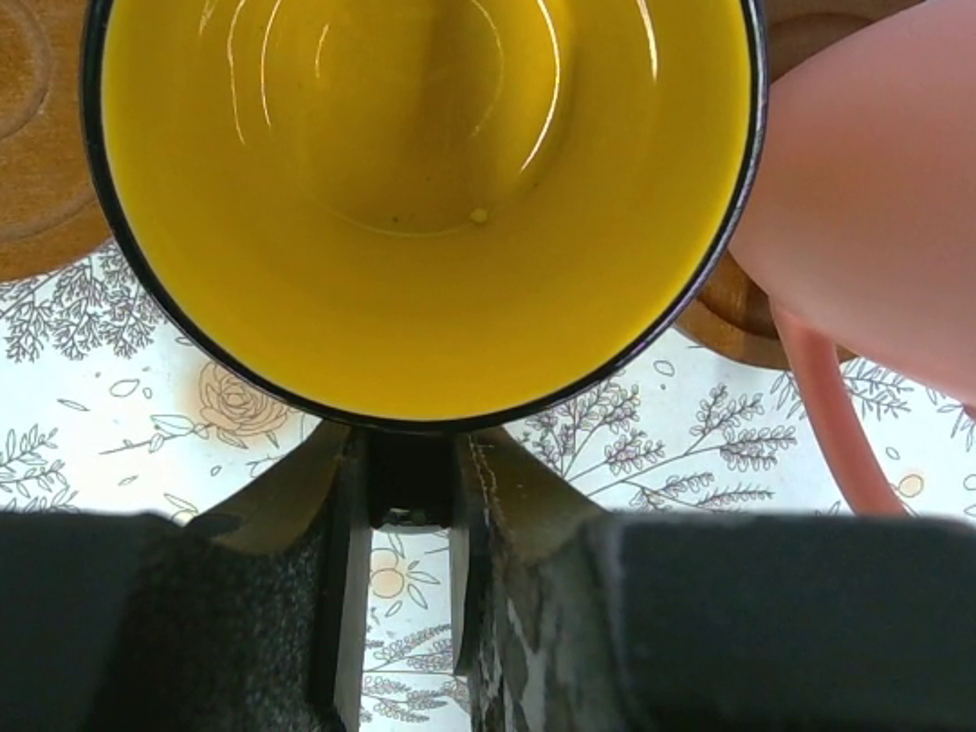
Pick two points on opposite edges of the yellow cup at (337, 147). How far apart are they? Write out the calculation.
Physical span: about 8.4 cm
Edge pixels: (89, 147), (758, 147)
Span in pixels = 758 - 89 = 669 px
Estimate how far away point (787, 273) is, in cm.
16.1
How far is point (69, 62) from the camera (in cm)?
17.1
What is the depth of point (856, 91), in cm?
12.9
